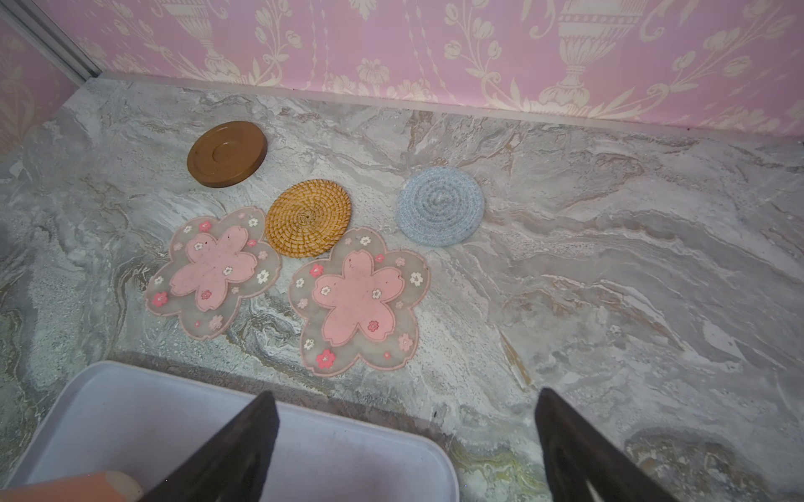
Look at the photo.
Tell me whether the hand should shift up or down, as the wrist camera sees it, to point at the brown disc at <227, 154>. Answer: up
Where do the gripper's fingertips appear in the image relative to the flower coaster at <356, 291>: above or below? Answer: below
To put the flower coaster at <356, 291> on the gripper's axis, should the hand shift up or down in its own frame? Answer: down
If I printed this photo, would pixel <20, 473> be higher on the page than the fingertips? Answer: no
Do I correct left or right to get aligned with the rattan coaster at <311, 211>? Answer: left
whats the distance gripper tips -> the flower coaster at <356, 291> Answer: 0.217 metres
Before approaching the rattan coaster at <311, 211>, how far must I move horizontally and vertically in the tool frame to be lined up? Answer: left: 0.116 metres; down: 0.033 metres
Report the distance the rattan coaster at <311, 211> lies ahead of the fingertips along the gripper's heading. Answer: 0.270 metres
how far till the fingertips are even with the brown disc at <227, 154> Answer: 0.352 metres
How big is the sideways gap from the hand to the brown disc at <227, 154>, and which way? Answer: left: 0.254 metres
